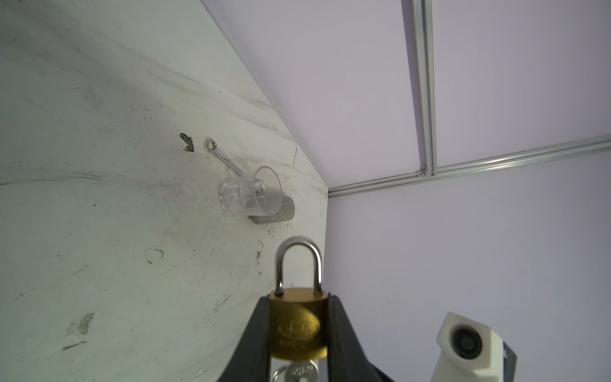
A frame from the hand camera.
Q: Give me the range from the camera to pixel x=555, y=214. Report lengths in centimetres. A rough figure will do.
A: About 57 centimetres
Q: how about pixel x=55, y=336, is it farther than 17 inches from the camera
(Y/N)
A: N
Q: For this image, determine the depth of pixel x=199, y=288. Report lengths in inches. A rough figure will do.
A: About 13 inches
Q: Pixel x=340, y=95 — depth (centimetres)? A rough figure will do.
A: About 59 centimetres
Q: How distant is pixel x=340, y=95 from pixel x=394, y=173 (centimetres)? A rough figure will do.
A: About 39 centimetres
